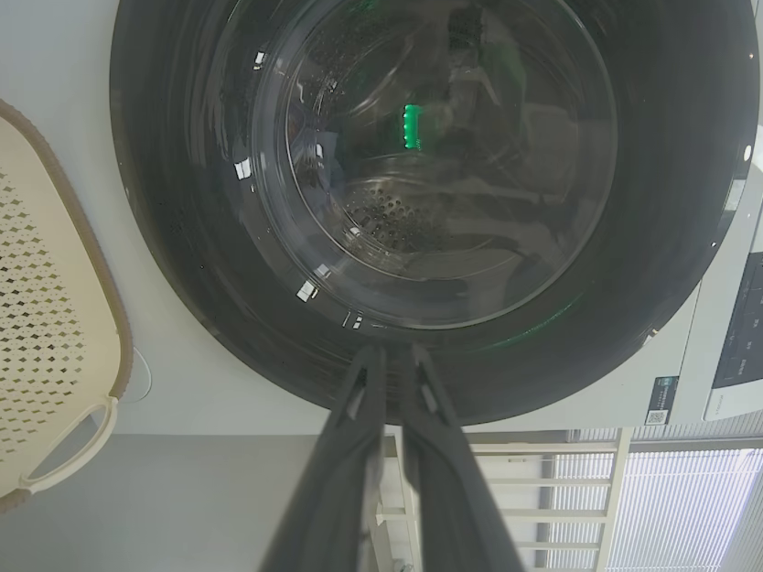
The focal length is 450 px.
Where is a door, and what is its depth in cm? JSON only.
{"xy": [186, 232], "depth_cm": 39.4}
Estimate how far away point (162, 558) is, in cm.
76.1
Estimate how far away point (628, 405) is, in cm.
49.5
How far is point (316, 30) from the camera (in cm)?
37.4
